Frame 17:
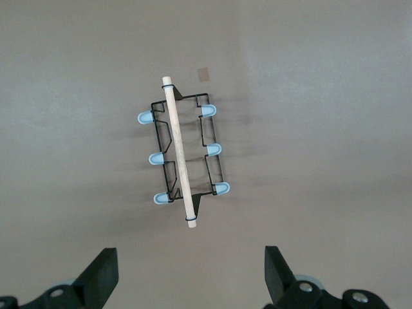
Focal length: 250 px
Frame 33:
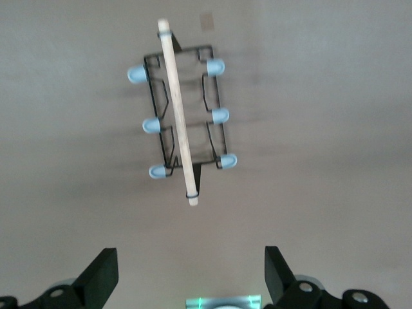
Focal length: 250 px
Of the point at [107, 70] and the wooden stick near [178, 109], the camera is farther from the point at [107, 70].
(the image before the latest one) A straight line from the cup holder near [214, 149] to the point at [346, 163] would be 34.4 cm long.
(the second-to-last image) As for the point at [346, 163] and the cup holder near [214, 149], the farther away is the point at [346, 163].
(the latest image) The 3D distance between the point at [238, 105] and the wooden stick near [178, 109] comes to 20.4 cm.
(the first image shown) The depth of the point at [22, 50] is 55.7 cm.
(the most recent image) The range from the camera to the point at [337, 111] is 50.7 cm.
